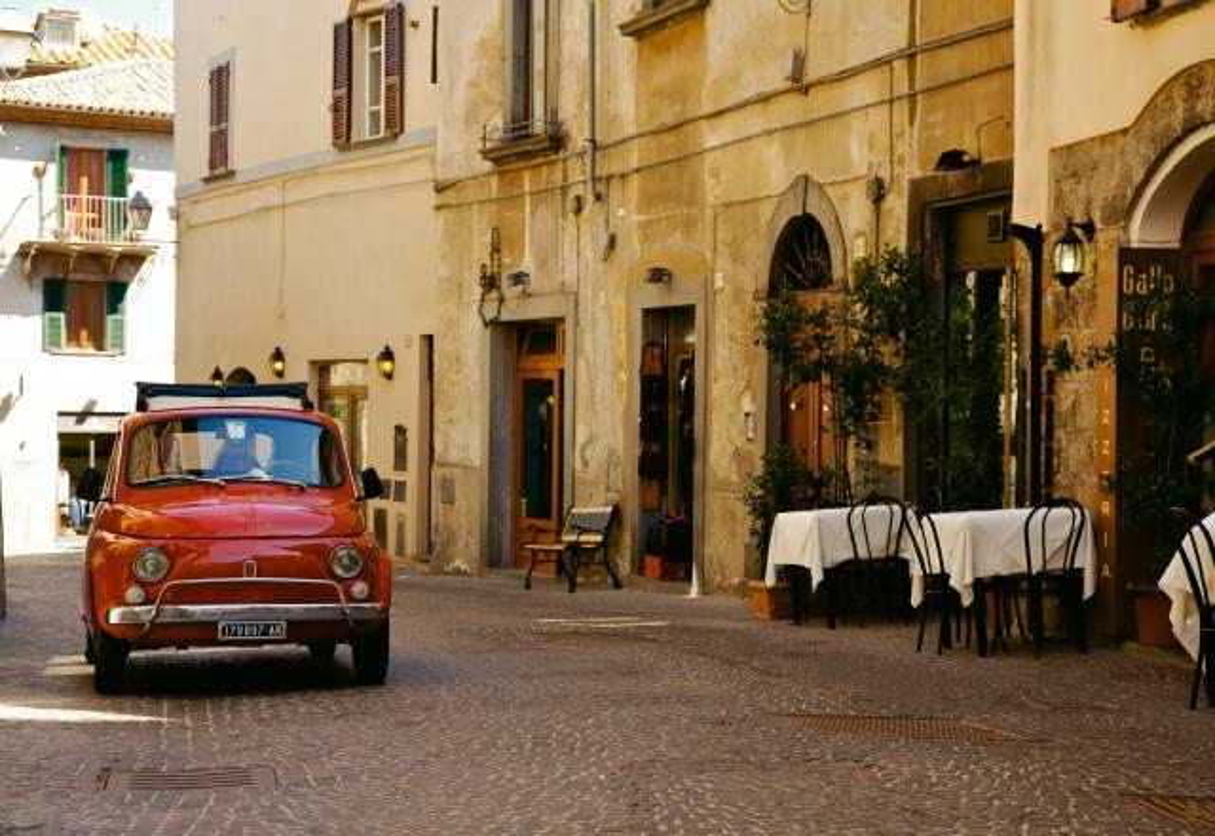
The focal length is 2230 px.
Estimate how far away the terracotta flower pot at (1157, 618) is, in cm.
1363.3
